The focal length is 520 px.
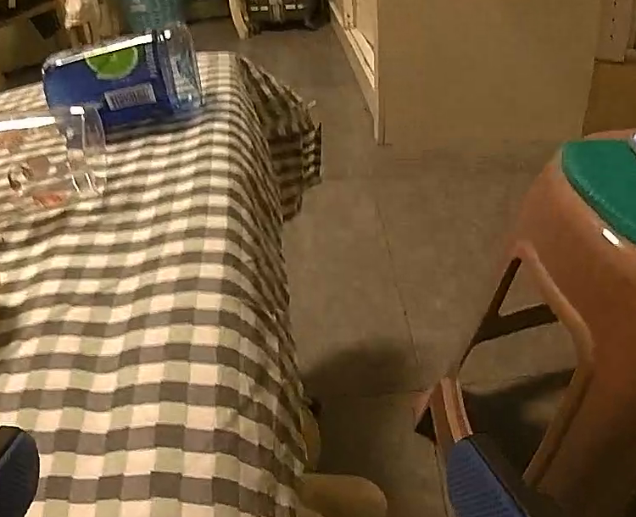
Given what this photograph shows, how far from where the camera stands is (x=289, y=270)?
100.4 centimetres

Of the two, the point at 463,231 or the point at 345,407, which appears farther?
the point at 463,231

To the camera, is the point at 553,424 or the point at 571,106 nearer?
the point at 553,424

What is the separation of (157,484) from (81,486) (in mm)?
28

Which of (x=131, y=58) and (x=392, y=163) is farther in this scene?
(x=392, y=163)

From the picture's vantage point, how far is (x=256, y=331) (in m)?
0.222

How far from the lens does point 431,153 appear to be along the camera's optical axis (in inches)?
52.42

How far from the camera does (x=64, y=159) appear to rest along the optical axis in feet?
0.882

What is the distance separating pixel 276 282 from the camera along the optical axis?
0.288 meters

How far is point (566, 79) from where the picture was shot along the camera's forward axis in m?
1.248

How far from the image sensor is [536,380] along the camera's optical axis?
75.5cm

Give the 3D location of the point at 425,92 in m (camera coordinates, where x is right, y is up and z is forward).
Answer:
(0.281, 0.421, 1.272)

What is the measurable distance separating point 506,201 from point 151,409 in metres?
1.121

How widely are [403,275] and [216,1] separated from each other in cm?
204.9

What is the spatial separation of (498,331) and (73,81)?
60.5cm

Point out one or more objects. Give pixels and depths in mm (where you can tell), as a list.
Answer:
- checked tablecloth (119, 354): 195 mm
- clear cup (17, 172)
- blue pack (123, 83): 333 mm

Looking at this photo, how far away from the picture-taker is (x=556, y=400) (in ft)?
2.376

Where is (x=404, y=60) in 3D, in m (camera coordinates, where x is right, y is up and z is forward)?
(0.223, 0.483, 1.210)
